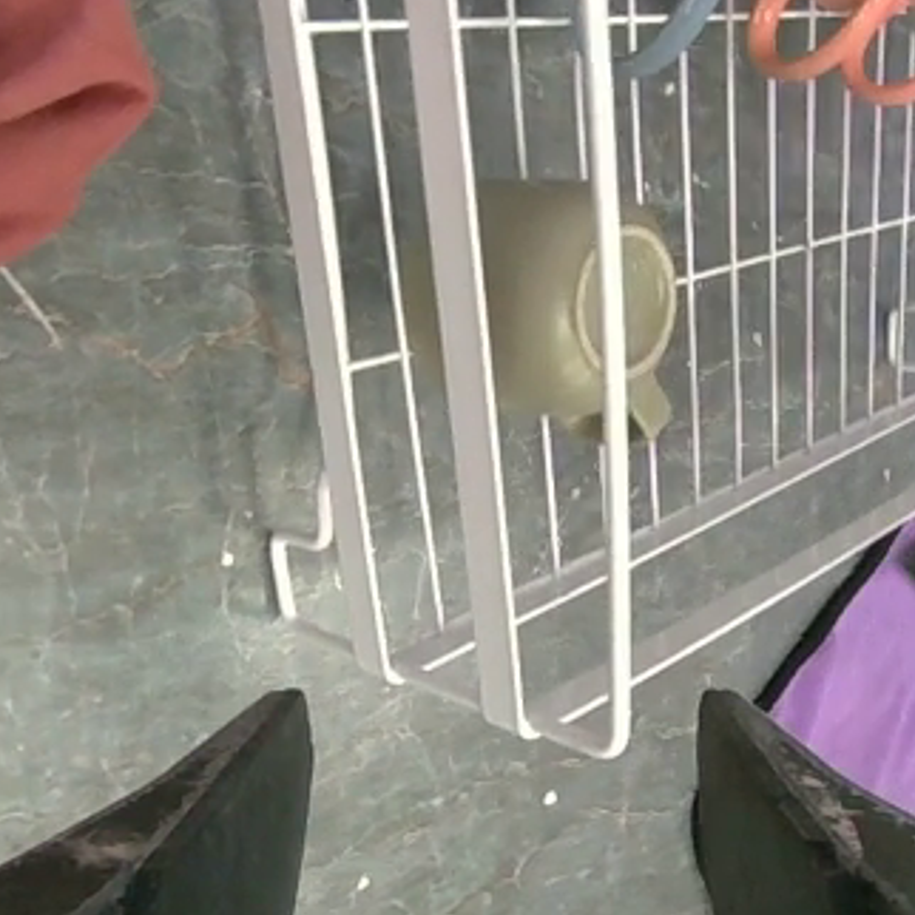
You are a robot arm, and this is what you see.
What is the Euclidean distance from the gripper fingertips to the rack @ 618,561, in centimeters?
=> ~9.6 centimeters
For alignment with the handle @ 845,49, would you move the gripper left or right?
=> right
From the tips of the fingers, how far forward along the approach axis is the handle @ 845,49, in centimeters?
=> ~25.6 centimeters
